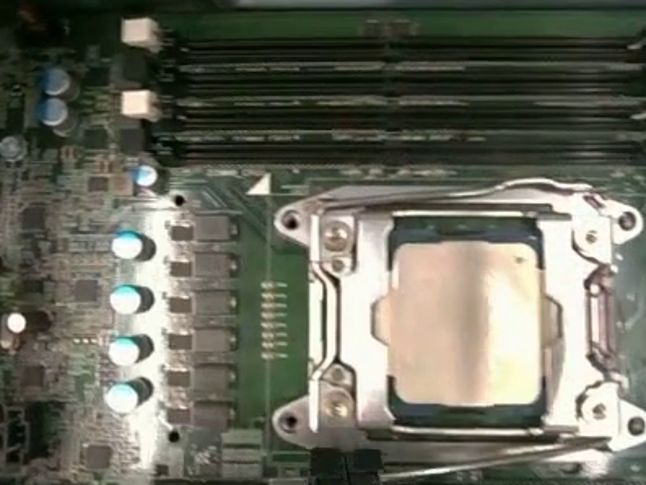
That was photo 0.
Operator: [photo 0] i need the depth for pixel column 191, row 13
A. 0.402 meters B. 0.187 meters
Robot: B
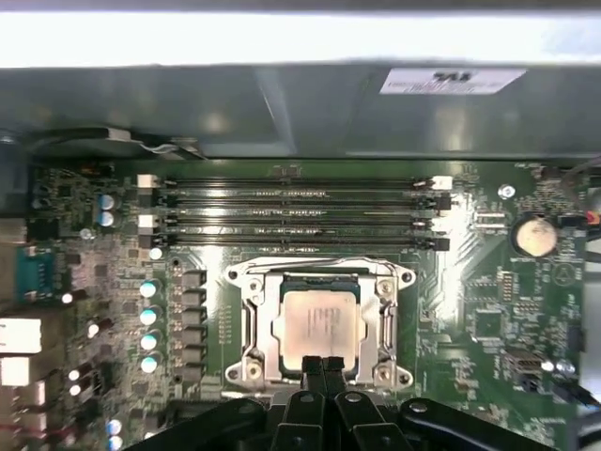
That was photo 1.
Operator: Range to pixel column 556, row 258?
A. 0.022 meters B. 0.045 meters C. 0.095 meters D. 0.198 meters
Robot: D
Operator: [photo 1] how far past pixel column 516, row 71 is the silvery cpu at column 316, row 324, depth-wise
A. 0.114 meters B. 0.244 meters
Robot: A
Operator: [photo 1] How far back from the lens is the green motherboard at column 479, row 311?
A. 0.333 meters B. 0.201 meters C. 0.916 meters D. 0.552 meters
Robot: B
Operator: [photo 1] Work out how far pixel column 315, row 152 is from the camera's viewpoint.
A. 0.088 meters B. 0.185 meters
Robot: B
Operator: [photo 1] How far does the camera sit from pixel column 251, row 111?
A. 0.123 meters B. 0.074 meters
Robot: A
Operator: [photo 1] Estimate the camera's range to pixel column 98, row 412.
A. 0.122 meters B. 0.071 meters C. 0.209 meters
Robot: C
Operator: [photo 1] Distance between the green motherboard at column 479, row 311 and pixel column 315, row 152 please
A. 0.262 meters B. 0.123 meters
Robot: B
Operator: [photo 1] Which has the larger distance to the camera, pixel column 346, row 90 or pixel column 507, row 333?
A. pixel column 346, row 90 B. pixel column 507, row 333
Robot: B
